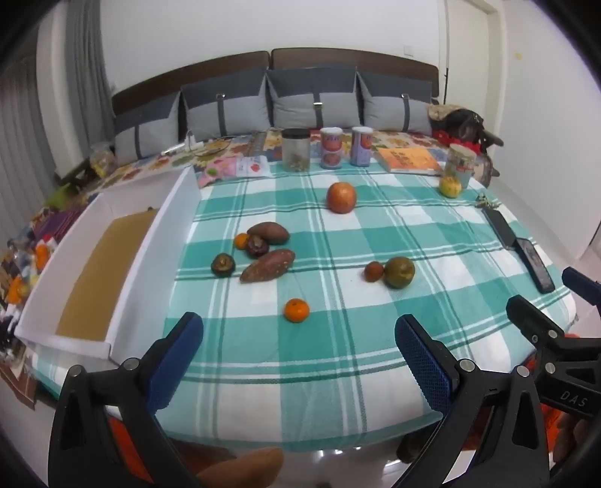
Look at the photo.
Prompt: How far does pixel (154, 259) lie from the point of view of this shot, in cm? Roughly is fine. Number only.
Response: 30

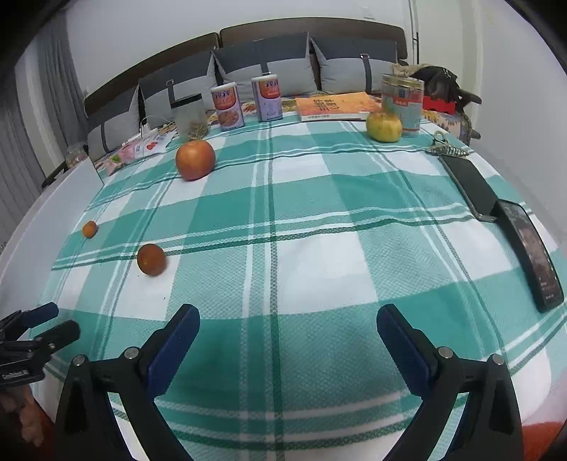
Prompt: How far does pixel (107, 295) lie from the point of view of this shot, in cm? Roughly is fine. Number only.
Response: 18

